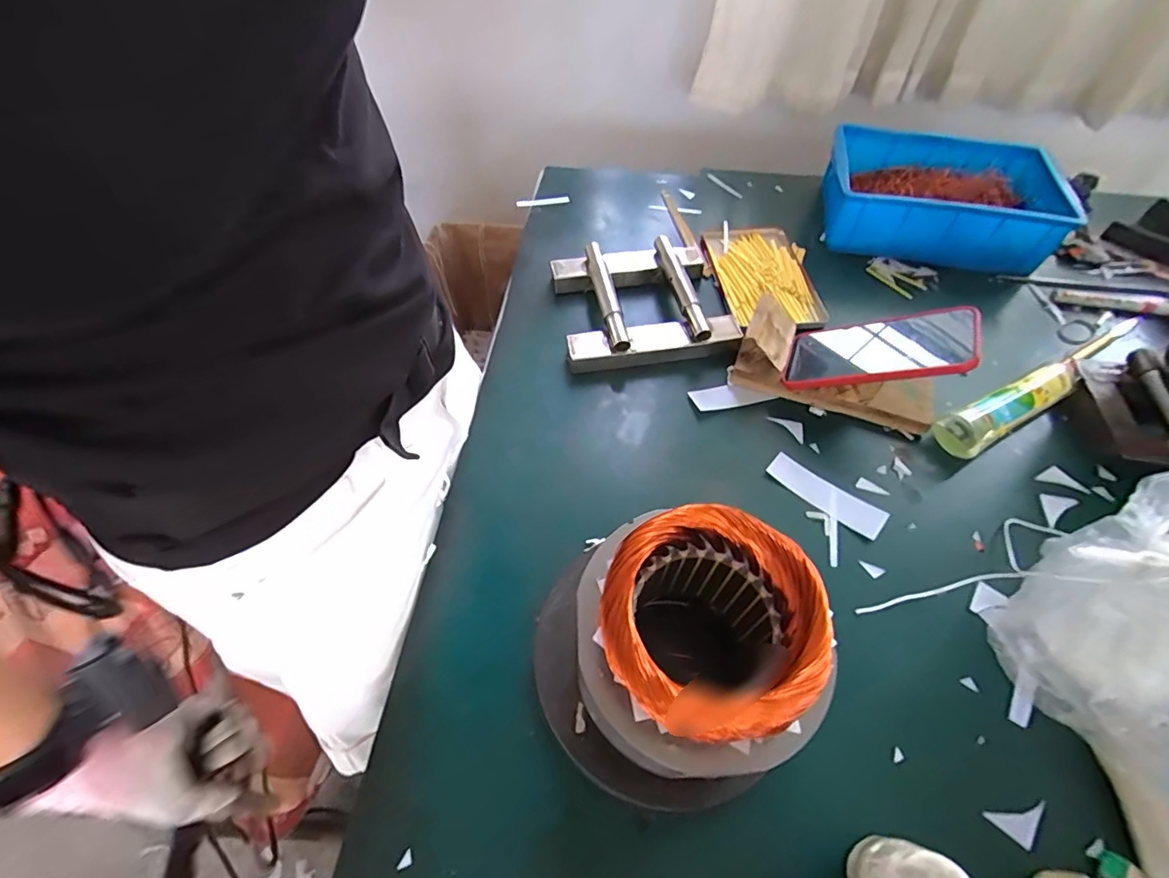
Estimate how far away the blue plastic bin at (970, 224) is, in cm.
71.1
